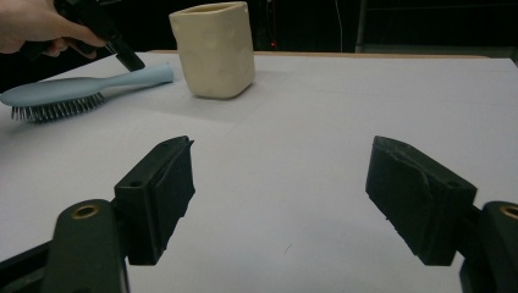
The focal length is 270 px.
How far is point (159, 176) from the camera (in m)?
0.07
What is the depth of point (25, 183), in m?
0.24
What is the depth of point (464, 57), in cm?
40.2
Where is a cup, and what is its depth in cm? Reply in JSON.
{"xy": [209, 26], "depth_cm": 29.8}
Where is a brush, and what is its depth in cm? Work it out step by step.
Pixel: (48, 100)
Edges: (84, 77), (90, 108)
Span in pixels = sqrt((90 - 84)^2 + (108 - 77)^2) = 32 px
Real span ≈ 4.4 cm
Depth = focal length * real span / span in pixels = 270 * 4.4 / 32 = 37.1 cm
